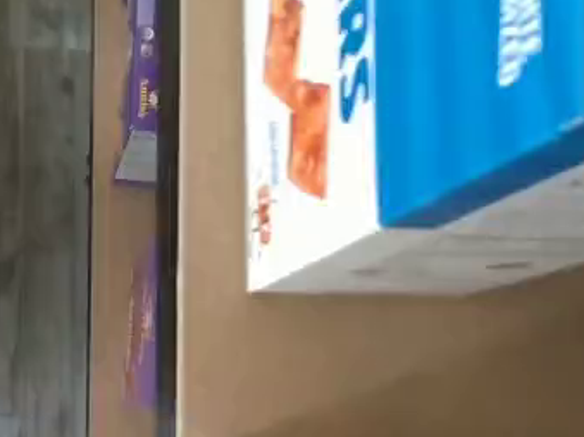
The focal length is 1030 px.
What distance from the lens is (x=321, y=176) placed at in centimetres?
24.2

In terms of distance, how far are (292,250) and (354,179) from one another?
0.188ft

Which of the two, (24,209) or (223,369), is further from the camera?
(24,209)

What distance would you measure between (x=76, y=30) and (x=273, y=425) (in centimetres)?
83.9

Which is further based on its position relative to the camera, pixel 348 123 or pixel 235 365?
pixel 235 365

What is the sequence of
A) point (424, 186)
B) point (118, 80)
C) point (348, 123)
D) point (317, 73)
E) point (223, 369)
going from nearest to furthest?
point (424, 186) < point (348, 123) < point (317, 73) < point (223, 369) < point (118, 80)

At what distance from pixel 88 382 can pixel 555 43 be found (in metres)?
0.870

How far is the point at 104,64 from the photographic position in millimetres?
1016

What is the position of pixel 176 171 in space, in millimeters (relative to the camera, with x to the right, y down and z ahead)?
(-38, -16, 346)

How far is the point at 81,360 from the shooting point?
102.5 centimetres

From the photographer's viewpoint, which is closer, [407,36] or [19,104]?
[407,36]

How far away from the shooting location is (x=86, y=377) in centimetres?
96.5

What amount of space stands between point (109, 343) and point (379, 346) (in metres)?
0.665

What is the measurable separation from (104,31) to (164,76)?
2.196ft

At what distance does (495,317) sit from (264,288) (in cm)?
8.2

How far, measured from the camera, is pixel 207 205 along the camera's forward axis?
0.331 m

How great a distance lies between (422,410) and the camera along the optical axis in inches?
13.09

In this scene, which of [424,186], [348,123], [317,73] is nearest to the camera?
[424,186]

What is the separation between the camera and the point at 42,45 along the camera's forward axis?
107.6 cm

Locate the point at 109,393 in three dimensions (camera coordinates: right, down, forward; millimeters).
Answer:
(-171, 163, 955)

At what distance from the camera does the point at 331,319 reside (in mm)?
331

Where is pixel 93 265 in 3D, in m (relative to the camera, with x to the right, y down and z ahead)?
(-0.188, 0.045, 0.978)

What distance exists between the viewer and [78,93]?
1075 millimetres
